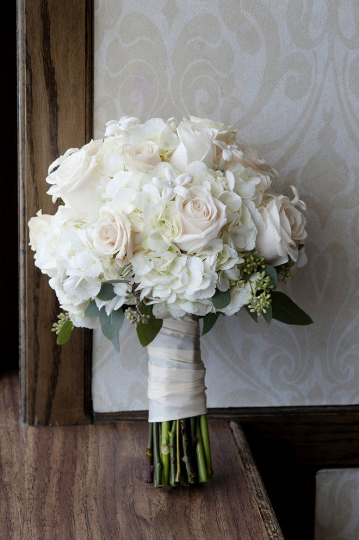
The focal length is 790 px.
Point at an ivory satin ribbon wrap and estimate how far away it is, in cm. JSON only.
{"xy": [176, 371], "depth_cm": 80.8}
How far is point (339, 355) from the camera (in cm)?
101.4
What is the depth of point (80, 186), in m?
0.746
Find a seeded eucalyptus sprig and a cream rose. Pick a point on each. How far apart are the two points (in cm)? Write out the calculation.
Seeded eucalyptus sprig: pixel (261, 294), depth ≈ 73.8 cm
Cream rose: pixel (282, 229), depth ≈ 74.2 cm
Offset in the image plane ≈ 6.4 cm
Depth offset = 74.2 − 73.8 = 0.4 cm
Straight-line distance = √(offset in the image plane² + depth offset²) = √(6.4² + 0.4²) = 6.4 cm
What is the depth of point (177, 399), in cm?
80.1
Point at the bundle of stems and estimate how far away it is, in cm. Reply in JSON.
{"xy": [179, 452], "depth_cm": 80.3}
